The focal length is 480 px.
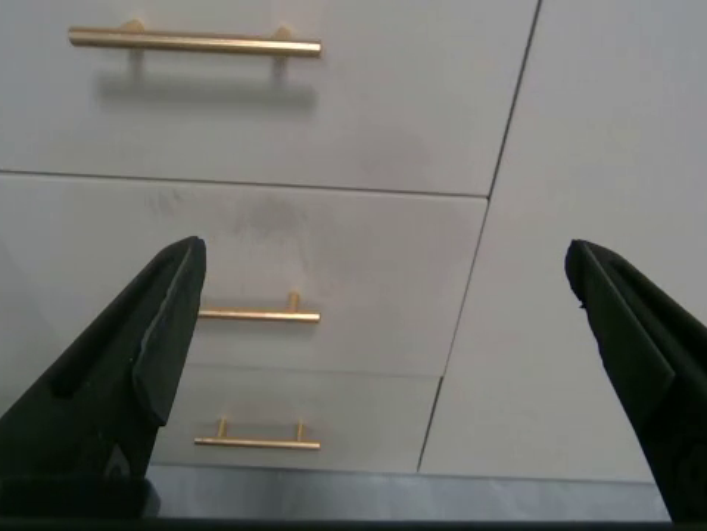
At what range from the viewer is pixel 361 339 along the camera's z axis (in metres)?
0.458

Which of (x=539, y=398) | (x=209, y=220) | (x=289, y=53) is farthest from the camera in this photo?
(x=539, y=398)

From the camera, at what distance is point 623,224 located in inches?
14.65

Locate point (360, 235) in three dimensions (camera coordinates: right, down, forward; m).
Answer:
(0.004, -0.023, 0.378)

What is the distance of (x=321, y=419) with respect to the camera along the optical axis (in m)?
0.550

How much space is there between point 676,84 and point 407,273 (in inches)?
8.81

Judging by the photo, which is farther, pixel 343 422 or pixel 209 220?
pixel 343 422

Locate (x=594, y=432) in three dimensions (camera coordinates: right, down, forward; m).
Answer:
(0.285, 0.199, 0.572)

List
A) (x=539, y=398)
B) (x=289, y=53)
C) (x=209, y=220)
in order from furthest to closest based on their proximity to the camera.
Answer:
(x=539, y=398)
(x=209, y=220)
(x=289, y=53)

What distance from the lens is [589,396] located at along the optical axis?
0.521 meters

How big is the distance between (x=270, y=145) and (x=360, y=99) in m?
0.069

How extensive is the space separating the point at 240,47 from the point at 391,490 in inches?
25.45

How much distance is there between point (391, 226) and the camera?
0.371m

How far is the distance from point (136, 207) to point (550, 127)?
0.301 m

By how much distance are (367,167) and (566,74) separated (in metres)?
0.138

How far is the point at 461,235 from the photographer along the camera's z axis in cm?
37.6

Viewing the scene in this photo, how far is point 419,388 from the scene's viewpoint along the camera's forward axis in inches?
20.09

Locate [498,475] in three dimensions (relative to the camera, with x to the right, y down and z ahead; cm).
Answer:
(19.2, 28.0, 64.1)

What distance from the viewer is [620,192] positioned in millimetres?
353

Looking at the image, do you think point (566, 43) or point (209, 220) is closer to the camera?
point (566, 43)

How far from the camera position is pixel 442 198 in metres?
0.355

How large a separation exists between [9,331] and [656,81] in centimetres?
57.5

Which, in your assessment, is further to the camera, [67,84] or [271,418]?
[271,418]
